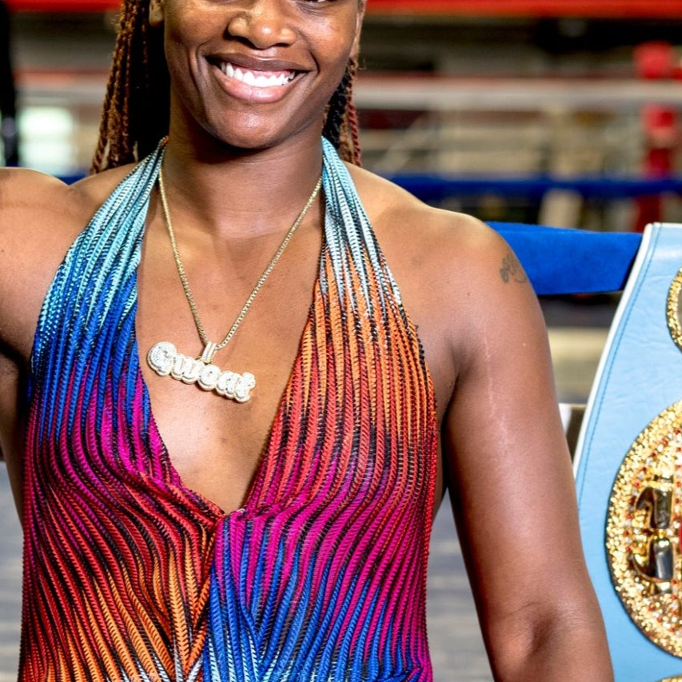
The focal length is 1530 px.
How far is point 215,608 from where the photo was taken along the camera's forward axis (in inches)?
46.0

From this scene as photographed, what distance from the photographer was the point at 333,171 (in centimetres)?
134

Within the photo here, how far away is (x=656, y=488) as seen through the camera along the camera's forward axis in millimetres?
1569

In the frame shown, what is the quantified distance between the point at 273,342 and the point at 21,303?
21 centimetres

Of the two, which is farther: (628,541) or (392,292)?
(628,541)

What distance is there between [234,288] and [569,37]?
14.4 m

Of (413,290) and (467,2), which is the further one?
(467,2)

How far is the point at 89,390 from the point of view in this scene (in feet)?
3.98

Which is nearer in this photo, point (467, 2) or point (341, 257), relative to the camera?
point (341, 257)

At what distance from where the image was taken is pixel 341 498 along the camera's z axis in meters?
1.20

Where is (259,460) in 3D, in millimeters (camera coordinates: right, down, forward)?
(-65, 94, 1200)

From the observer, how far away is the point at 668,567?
1.56 metres

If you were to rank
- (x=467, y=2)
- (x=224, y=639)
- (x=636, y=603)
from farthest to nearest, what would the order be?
(x=467, y=2)
(x=636, y=603)
(x=224, y=639)

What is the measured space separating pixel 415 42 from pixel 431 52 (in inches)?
8.8

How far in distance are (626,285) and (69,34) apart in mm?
14002

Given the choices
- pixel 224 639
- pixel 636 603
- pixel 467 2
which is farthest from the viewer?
pixel 467 2

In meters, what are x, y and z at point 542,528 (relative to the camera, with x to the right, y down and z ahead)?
(0.17, 0.16, 1.27)

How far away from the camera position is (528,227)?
5.24 ft

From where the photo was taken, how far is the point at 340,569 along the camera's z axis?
120 cm

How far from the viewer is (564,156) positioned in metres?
10.2

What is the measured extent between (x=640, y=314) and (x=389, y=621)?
520 mm

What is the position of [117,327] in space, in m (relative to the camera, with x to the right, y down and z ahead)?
(-0.18, -0.01, 1.23)

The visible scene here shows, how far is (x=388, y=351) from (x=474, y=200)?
9973 millimetres
